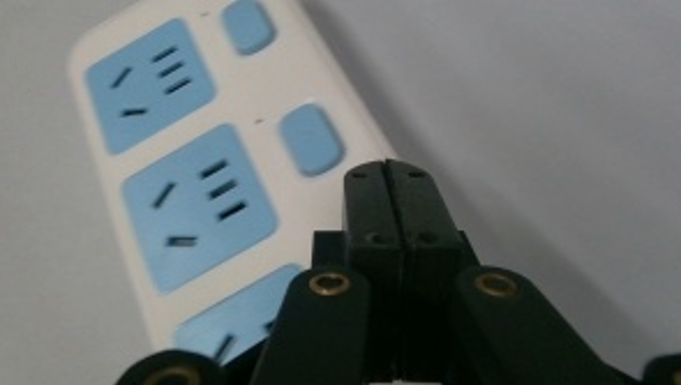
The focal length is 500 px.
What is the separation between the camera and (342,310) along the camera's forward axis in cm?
6.5

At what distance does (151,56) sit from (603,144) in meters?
0.129

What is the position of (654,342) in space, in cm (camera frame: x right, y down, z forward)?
(7.3, 3.5, 12.0)

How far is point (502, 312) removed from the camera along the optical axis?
0.064 metres

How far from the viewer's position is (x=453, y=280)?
0.073 m

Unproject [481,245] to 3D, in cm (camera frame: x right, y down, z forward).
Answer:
(3.7, 1.4, 13.5)

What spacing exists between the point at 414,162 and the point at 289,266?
0.175 feet

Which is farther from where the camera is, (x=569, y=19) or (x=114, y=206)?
(x=569, y=19)

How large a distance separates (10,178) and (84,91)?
60 mm

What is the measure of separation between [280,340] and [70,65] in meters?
0.130

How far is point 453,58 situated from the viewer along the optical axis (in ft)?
0.505

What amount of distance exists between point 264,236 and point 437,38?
87 mm

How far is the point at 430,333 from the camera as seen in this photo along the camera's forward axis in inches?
3.00

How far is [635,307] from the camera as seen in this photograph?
0.123 m

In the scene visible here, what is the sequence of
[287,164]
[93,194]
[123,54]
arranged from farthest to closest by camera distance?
[93,194] → [123,54] → [287,164]

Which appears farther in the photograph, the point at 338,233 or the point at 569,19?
the point at 569,19

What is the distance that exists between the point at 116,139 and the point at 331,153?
61 mm

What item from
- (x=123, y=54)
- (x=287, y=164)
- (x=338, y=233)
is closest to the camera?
(x=338, y=233)

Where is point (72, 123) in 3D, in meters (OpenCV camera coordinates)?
(-0.097, -0.025, 0.179)

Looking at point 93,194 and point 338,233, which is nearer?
point 338,233

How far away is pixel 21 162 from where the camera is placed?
0.178 metres

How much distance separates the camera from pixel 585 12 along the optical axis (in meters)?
0.149

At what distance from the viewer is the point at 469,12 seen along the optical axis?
0.517 ft
